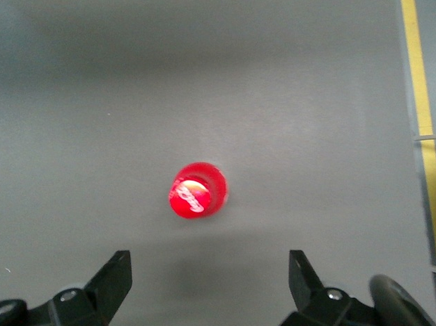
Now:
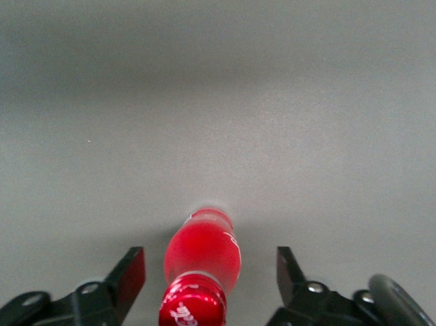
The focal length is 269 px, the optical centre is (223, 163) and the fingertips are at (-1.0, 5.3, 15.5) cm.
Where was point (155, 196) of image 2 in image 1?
[162, 157]
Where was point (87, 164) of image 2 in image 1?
[107, 133]
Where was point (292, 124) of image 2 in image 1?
[274, 97]
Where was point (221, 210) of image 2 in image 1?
[215, 167]
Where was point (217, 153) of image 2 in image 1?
[213, 122]
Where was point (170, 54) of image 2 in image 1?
[173, 42]
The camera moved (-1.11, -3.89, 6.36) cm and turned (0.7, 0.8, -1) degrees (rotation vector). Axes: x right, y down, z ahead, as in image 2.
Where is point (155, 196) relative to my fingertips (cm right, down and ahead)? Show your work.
Same point in image 1: (162, 157)
Lens distortion: small
With the camera's turn undone = (162, 157) rotated by (-0.7, -0.8, 1) degrees = (158, 159)
Shift in y = 159 − 196 = -37 px
Pixels from centre = 159 − 163 = -4 px
Depth = (focal length × move down − pixels from centre × move ahead) / shift = (269 × (-3.89) − (-4) × 6.36) / (-37) = (-1046.41 − (-25.44)) / (-37) = -1020.97 / (-37) = 27.6 cm
Right of the camera = (x − centre x) × depth / focal length = (155 − 223) × 27.6 / 269 = -7.0 cm
Down from the camera = (y − centre y) × depth / focal length = (196 − 163) × 27.6 / 269 = 3.4 cm
From the fingertips = (right, down, depth) − fingertips = (-7.0, 3.4, 27.6) − (-1.0, 5.3, 15.5) = (-6.0, -1.9, 12.1) cm
Would closing now pinch that exact spot? no
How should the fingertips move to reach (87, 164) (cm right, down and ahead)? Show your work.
Same point in image 1: (107, 133)
Lens distortion: small
With the camera's turn undone = (107, 133) rotated by (-0.7, -0.8, 1) degrees = (103, 134)
Shift in y = 134 − 164 = -30 px
Pixels from centre = 134 − 163 = -29 px
Depth = (focal length × move down − pixels from centre × move ahead) / shift = (269 × (-3.89) − (-29) × 6.36) / (-30) = (-1046.41 − (-184.44)) / (-30) = -861.97 / (-30) = 28.7 cm
Right of the camera ≈ -14.7 cm
Down from the camera ≈ 0.1 cm
From the fingertips = (right, down, depth) − fingertips = (-14.7, 0.1, 28.7) − (-1.0, 5.3, 15.5) = (-13.7, -5.2, 13.2) cm
Would closing now pinch that exact spot? no
